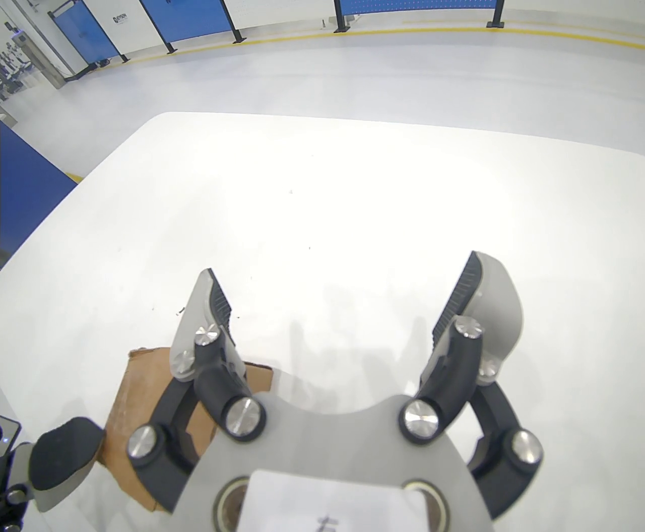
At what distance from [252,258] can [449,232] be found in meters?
0.235

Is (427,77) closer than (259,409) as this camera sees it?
No

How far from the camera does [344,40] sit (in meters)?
2.389

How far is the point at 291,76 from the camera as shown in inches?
84.70

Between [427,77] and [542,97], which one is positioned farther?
[427,77]

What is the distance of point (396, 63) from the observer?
6.302ft

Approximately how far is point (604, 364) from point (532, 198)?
183mm

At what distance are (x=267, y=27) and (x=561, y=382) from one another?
4.130m

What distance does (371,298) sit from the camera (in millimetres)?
249

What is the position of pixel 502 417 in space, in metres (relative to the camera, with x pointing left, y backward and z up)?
(-0.050, -0.071, -0.049)

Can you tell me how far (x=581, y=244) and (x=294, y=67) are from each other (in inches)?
108.40

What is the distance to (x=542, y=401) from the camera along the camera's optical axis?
0.596 feet

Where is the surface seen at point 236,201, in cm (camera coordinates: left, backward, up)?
(14.7, -36.1, 8.2)

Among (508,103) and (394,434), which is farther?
(508,103)

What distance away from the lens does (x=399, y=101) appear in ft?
5.366

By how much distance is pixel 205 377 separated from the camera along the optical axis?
6.9 cm

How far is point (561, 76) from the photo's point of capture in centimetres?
147.9

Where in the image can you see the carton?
[131,398]
